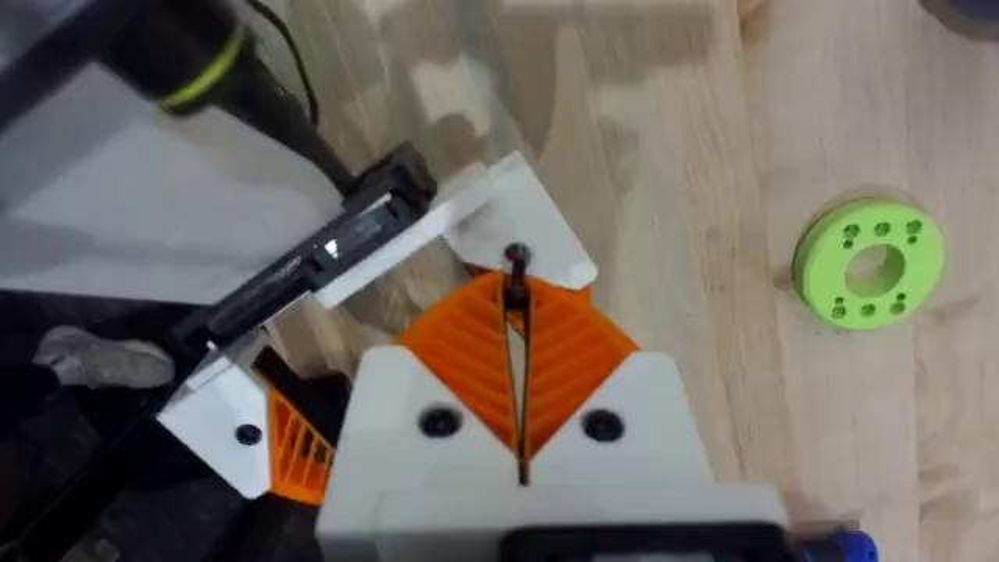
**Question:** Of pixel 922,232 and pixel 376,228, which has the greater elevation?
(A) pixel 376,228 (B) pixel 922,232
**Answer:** A

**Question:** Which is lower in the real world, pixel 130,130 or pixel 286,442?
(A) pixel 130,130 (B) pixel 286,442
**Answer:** B

